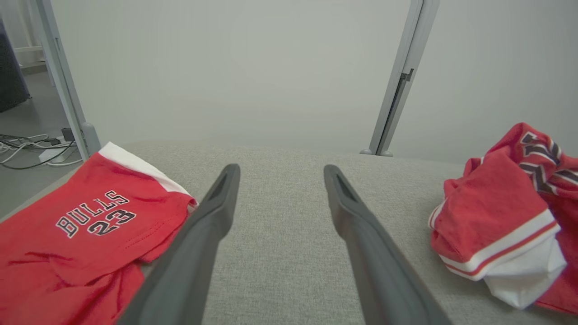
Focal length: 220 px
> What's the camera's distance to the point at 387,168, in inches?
I'd say 15.3 inches.
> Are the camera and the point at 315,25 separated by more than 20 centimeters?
Yep.
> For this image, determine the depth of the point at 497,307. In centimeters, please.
It's about 18.4 centimeters away.
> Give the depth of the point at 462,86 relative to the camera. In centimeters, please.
Looks like 62.3 centimeters.
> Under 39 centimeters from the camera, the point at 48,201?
Yep.
